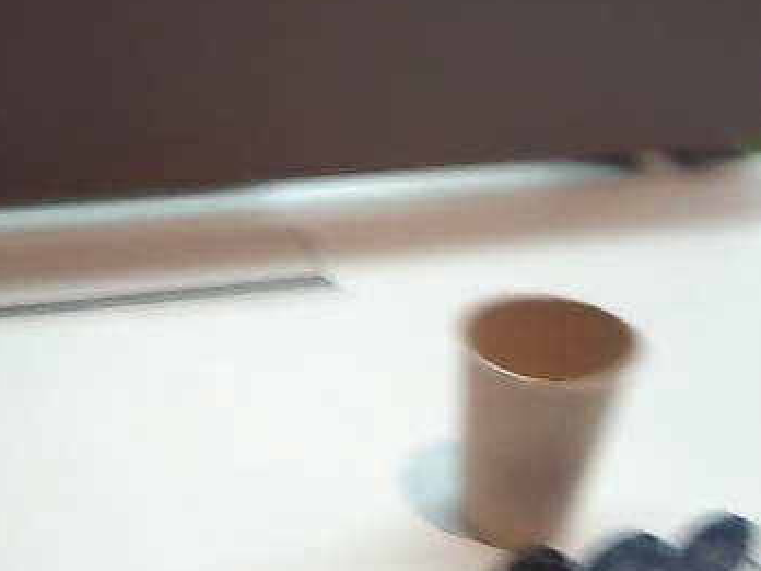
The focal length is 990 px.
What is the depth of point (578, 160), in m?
0.848
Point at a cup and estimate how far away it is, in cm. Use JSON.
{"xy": [547, 359], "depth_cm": 42.8}
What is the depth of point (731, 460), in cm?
48.3
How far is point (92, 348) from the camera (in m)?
0.567
